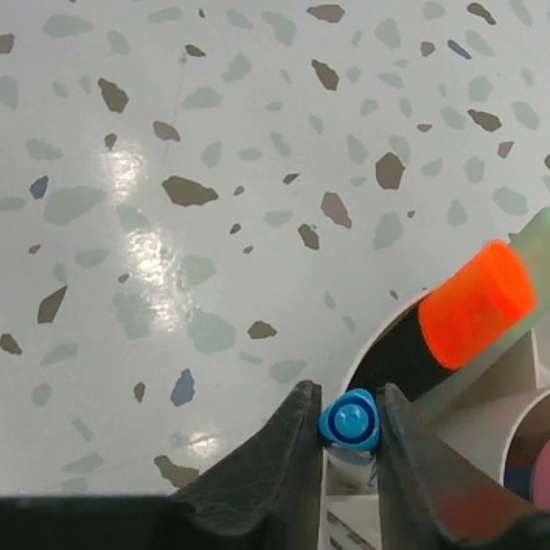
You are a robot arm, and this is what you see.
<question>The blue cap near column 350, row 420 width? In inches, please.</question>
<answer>0.5 inches</answer>
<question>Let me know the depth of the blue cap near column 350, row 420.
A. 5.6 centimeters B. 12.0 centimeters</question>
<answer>B</answer>
